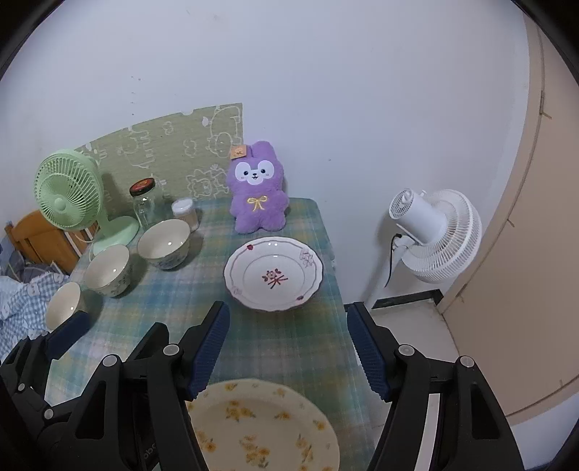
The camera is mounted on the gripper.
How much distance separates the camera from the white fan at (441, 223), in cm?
49.4
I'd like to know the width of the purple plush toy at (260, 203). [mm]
117
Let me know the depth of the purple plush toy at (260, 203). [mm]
485
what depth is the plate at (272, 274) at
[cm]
41.9
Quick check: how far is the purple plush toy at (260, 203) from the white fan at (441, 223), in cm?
47.3
